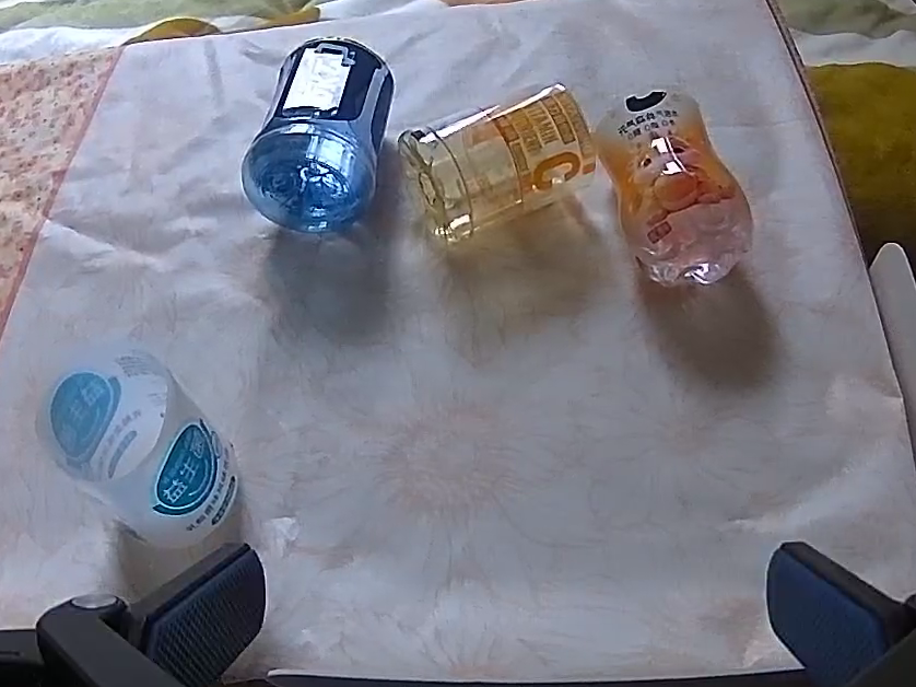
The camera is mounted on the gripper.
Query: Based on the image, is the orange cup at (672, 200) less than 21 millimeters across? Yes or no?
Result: No
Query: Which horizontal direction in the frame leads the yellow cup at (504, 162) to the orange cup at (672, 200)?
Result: Right
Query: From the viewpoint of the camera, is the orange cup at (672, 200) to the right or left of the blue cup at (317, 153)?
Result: Right
